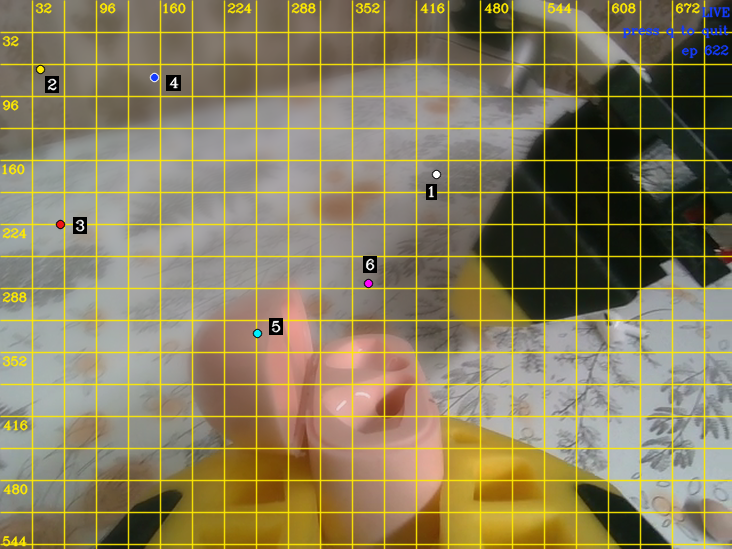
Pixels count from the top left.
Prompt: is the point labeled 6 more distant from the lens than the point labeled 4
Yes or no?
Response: No

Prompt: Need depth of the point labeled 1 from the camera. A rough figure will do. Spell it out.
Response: Forty-four centimetres

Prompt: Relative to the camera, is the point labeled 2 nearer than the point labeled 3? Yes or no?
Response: No

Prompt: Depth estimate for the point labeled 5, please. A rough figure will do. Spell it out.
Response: Six centimetres

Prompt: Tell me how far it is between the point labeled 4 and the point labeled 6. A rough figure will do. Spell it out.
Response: Thirty-seven centimetres

